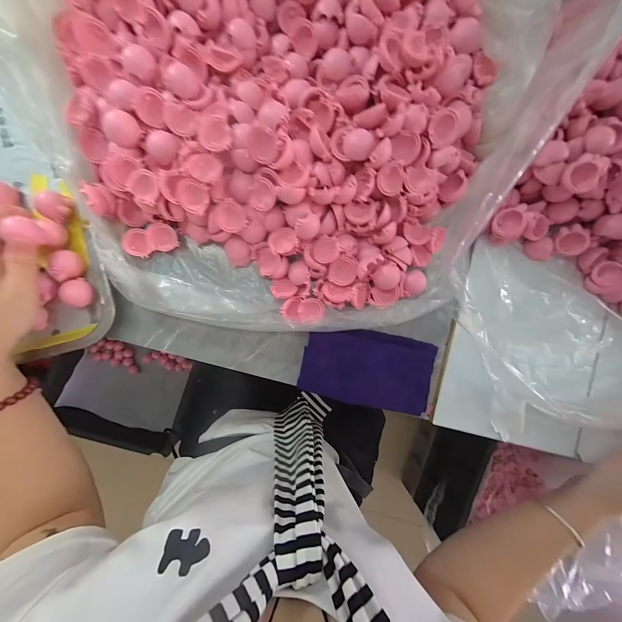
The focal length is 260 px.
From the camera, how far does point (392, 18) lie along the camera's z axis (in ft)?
0.83

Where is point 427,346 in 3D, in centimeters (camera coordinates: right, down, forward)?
(13.9, 4.2, 31.2)

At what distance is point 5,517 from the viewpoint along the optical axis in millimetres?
245

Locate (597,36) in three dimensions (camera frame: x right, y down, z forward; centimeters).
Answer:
(24.2, -23.3, 22.2)

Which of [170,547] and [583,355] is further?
[583,355]

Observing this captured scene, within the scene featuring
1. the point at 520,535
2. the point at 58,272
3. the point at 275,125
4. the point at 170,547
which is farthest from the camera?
the point at 520,535

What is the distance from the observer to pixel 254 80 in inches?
10.44

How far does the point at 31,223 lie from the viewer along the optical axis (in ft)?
0.85

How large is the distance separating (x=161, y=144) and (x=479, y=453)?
1008 mm

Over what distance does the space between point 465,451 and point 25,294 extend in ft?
3.37

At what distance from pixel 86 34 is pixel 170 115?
0.317ft

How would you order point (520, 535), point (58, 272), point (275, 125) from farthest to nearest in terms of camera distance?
point (520, 535)
point (58, 272)
point (275, 125)

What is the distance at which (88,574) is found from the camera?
164 millimetres

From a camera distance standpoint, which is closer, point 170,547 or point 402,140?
point 170,547

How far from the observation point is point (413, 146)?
0.25 metres

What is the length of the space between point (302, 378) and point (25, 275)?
0.29 meters

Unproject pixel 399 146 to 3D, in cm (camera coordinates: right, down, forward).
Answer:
(8.6, -16.1, 25.7)

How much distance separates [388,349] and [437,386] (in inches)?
3.21

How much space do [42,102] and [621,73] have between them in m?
0.55

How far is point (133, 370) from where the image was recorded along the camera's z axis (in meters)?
0.87

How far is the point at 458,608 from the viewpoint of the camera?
0.31 meters

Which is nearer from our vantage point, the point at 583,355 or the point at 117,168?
the point at 117,168

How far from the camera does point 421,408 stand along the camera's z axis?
30.7 cm
